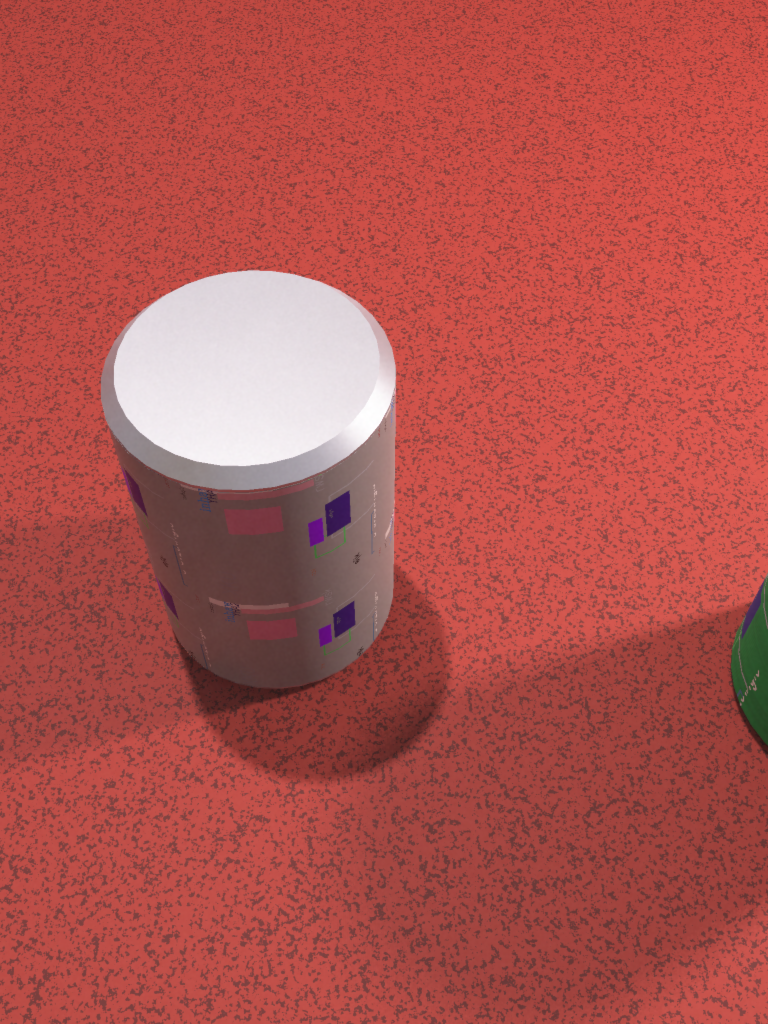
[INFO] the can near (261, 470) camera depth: 10.1 inches
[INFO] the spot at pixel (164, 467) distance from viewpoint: 10.2 inches
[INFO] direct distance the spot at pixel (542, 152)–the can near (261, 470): 12.0 inches
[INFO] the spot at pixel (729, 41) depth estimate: 21.7 inches
